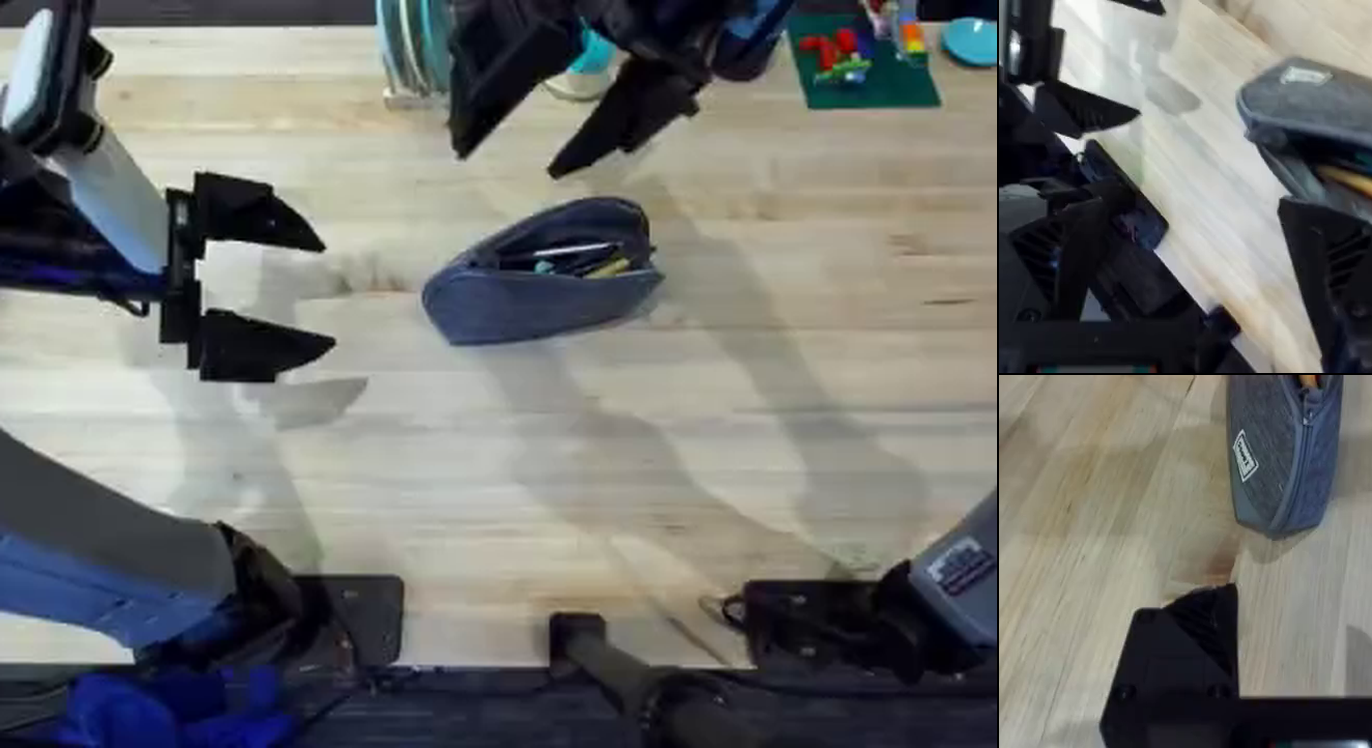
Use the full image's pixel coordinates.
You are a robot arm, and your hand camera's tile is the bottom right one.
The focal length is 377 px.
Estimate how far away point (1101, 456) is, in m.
0.340
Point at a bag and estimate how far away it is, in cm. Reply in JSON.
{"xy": [1281, 452], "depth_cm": 26.7}
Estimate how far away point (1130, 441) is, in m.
0.349
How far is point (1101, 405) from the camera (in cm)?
36.3
